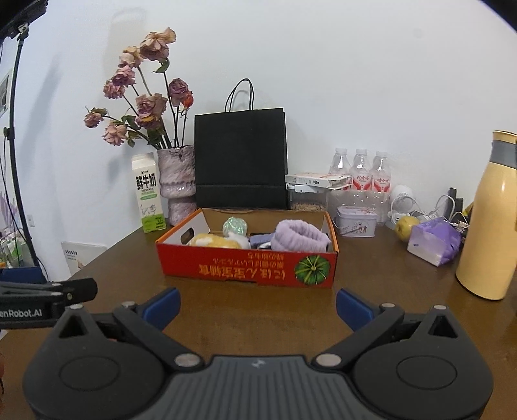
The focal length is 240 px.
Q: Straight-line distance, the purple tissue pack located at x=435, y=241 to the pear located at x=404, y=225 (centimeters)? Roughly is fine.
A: roughly 11 cm
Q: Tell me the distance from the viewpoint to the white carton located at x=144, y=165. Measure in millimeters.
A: roughly 620 mm
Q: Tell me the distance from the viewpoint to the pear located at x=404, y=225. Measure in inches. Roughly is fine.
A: roughly 21 in
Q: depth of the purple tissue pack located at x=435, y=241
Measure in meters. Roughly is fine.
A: roughly 0.43 m
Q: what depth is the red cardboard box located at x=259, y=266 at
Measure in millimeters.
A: roughly 401 mm
